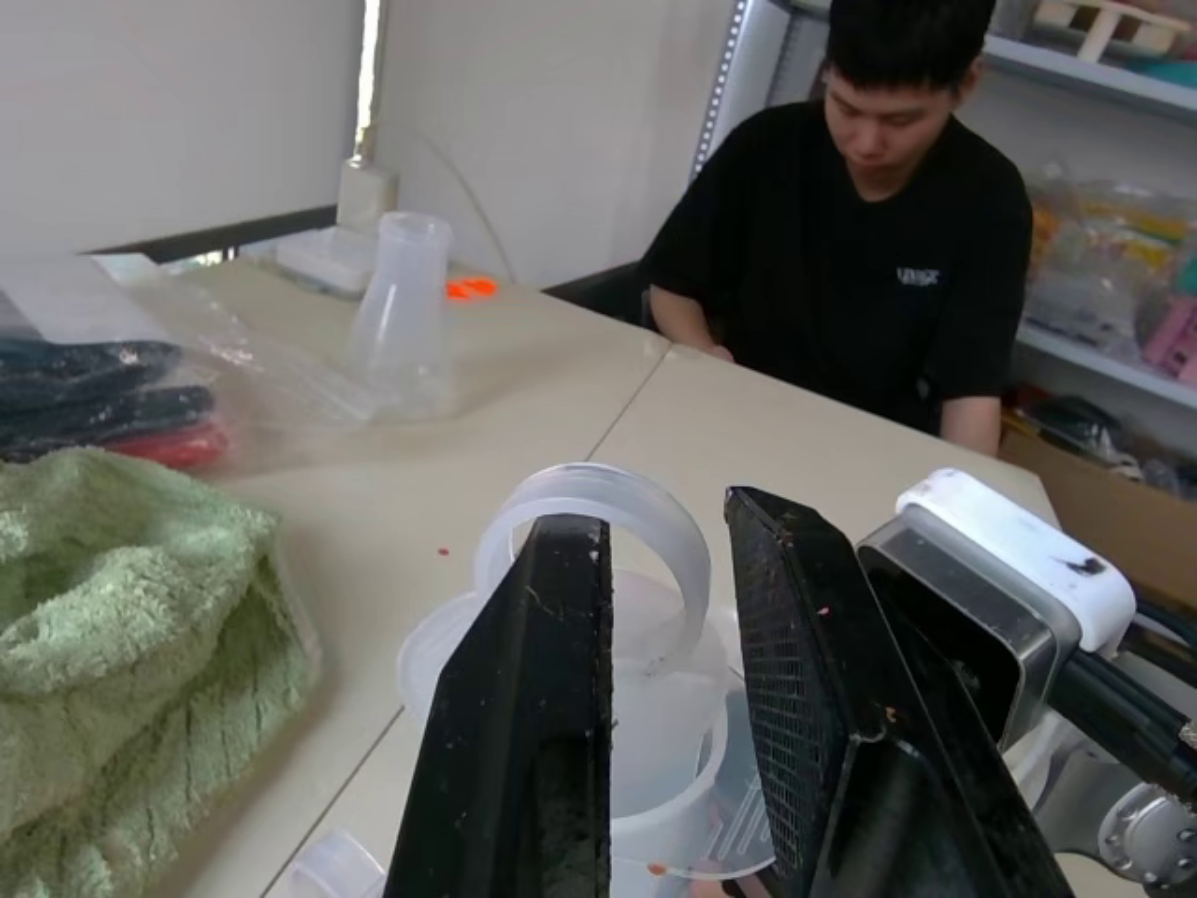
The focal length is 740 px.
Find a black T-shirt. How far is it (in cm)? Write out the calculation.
Position in the image: (883, 307)
Edge pixels: (692, 185), (1022, 305)
Span in pixels = sqrt((1022 - 692)^2 + (305 - 185)^2) = 351 px
Physical span: about 47.4 cm
Depth = focal length * physical span / span in pixels = 740 * 47.4 / 351 = 99.9 cm
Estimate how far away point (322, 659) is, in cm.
32.6
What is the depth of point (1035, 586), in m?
0.132
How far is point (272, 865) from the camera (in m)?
0.251
